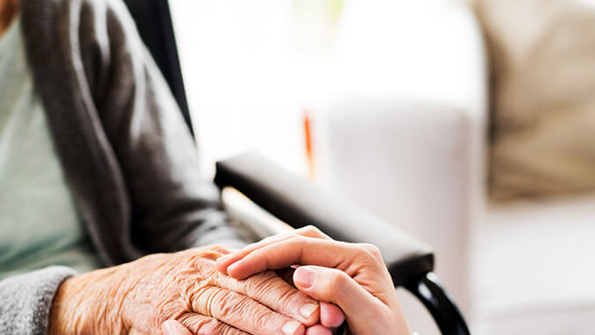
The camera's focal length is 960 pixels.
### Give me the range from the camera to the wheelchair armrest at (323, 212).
83.9 cm.

